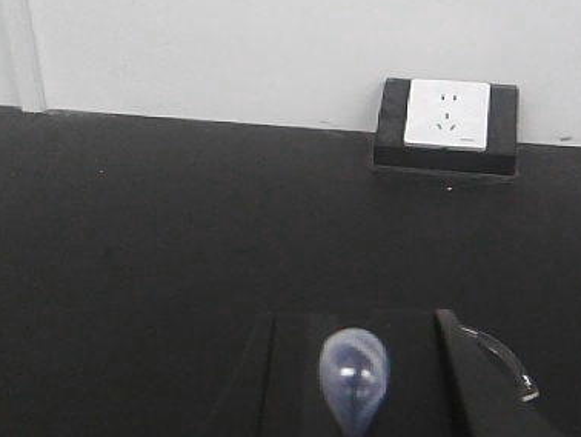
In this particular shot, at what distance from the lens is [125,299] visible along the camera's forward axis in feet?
1.988

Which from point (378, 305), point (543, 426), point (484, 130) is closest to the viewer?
point (543, 426)

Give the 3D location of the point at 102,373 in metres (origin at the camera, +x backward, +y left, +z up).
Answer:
(-0.532, 0.125, -0.103)

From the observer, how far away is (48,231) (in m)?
0.702

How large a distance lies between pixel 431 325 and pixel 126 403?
42.2 centimetres

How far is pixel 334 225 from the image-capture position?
69.1 centimetres

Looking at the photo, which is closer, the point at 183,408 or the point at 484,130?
the point at 183,408

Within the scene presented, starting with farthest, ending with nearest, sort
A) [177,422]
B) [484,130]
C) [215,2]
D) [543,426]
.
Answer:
[215,2]
[484,130]
[177,422]
[543,426]

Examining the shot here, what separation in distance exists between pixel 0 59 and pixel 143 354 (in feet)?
1.803

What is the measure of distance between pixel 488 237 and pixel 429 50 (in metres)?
0.251

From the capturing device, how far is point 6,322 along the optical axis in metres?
0.588

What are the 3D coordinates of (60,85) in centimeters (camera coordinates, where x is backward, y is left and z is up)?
(-94.3, 27.8, 16.2)

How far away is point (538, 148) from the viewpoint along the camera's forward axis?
0.821 meters

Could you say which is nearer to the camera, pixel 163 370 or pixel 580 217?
pixel 163 370

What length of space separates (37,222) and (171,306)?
196 millimetres

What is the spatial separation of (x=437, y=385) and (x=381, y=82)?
0.766m

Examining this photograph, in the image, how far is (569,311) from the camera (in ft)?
1.852

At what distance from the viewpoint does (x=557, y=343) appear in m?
0.532

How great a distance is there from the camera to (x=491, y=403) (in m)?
0.093

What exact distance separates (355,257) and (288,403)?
0.547 m

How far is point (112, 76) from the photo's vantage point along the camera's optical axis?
91.9 cm

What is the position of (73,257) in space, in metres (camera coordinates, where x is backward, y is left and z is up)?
(-0.663, 0.182, -0.032)

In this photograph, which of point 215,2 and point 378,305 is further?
point 215,2
